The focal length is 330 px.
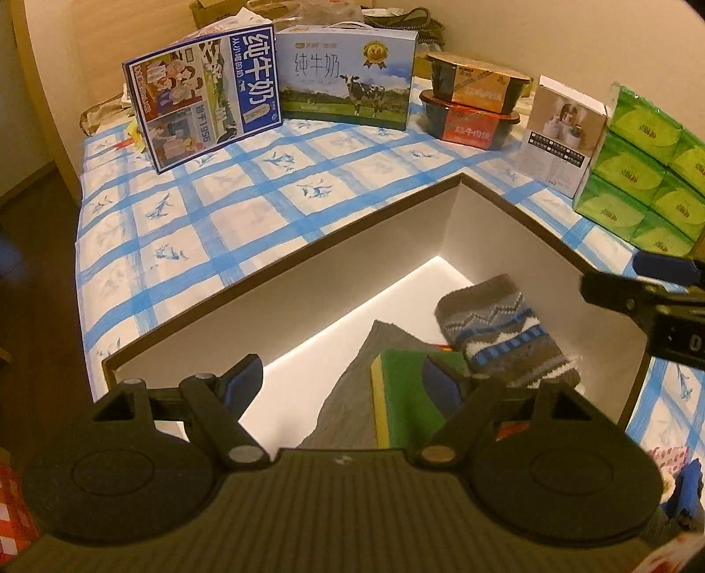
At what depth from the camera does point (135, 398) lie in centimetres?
7.4

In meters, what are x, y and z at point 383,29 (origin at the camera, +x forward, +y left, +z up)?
(0.533, -0.084, 0.518)

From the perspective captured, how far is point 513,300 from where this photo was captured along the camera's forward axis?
300mm

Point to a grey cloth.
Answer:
(348, 397)

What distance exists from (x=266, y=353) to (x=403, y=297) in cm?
15.6

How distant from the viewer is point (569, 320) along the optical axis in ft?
0.868

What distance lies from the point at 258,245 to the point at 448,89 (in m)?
0.466

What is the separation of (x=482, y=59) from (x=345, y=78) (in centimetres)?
83.7

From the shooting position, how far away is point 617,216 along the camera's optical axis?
0.422 meters

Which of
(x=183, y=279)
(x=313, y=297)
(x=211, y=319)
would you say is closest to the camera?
(x=211, y=319)

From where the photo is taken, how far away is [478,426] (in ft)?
0.225

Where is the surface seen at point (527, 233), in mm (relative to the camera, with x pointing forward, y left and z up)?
(271, -173, 43)

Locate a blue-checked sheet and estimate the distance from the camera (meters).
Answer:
(220,212), 0.445 meters

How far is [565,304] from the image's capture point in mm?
265

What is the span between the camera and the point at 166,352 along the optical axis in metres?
0.194

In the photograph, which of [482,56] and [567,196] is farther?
[482,56]

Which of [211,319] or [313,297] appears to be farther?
[313,297]

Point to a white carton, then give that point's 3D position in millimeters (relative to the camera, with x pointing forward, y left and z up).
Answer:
(560, 137), at (446, -385, 251)

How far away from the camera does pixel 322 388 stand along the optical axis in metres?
0.283

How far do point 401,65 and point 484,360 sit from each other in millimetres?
546
